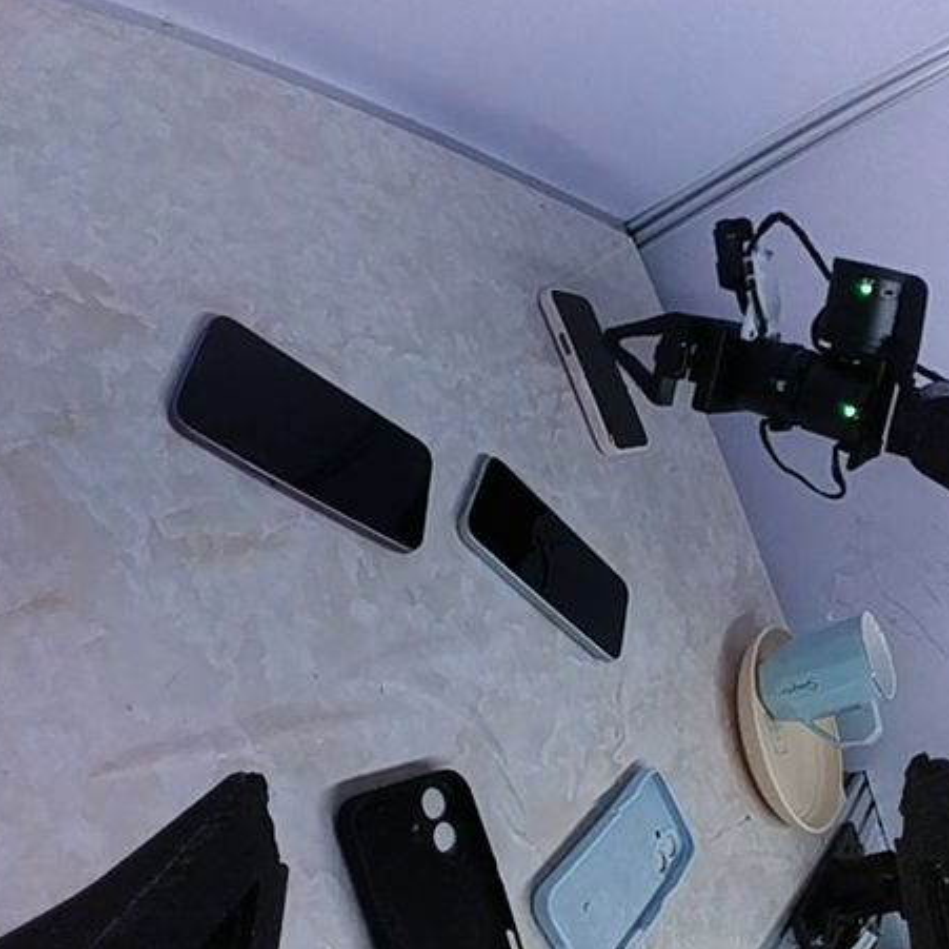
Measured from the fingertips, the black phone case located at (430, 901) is 255 mm away.
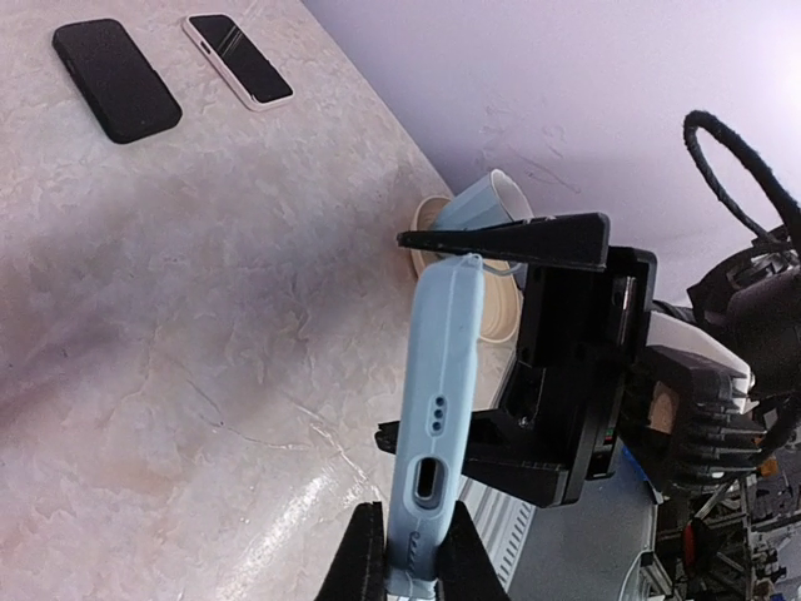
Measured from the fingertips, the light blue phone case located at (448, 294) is 56 mm away.
